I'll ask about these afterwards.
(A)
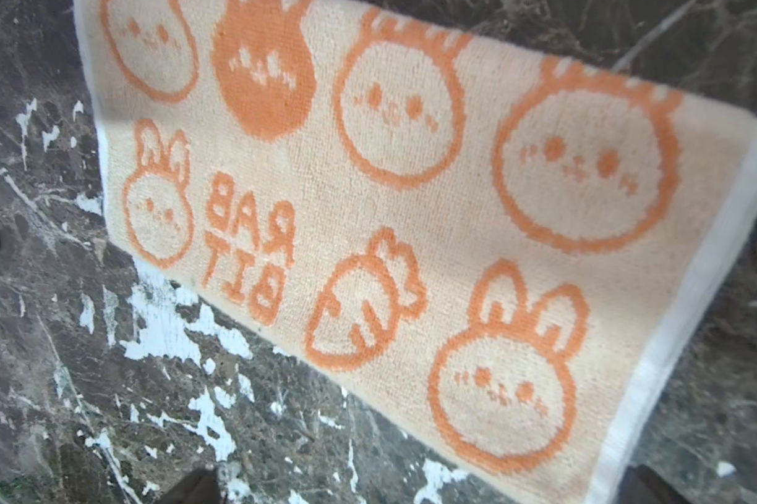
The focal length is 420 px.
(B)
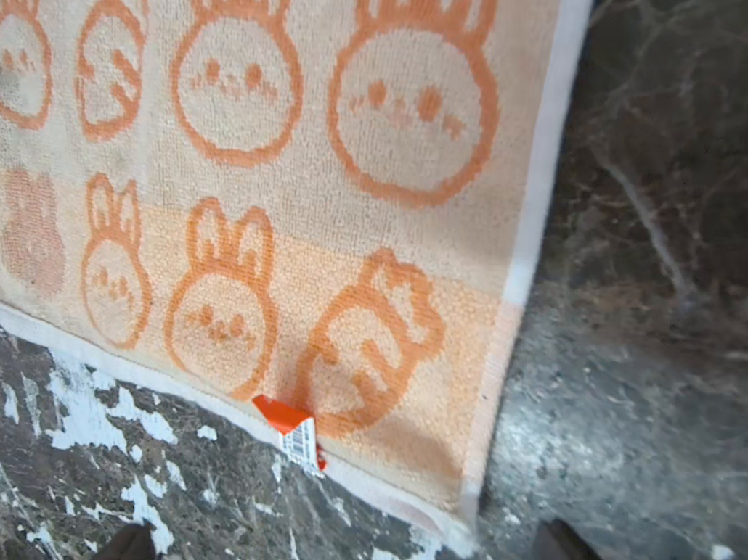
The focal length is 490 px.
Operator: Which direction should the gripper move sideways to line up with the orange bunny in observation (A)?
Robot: Right
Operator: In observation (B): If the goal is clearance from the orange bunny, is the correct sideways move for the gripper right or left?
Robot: Right
